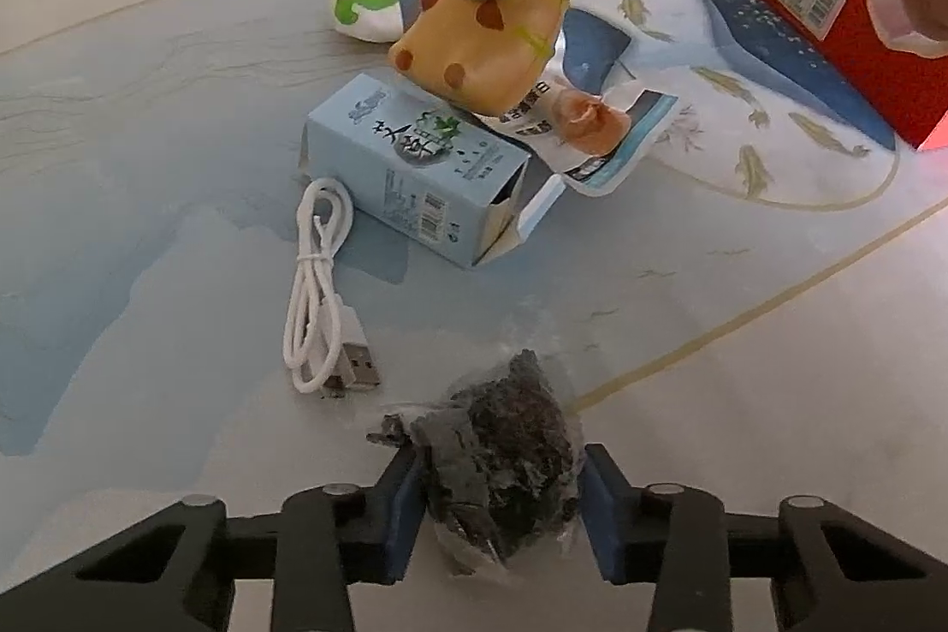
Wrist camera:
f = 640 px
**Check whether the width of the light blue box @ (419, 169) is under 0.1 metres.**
Yes

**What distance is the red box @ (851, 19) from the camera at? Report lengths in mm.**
The depth is 323 millimetres.

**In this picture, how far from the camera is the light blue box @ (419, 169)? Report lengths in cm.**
The depth is 19.2 centimetres.

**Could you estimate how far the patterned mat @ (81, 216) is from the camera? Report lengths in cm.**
20.1 centimetres.

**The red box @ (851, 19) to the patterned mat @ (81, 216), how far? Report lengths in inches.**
Just about 16.4 inches.

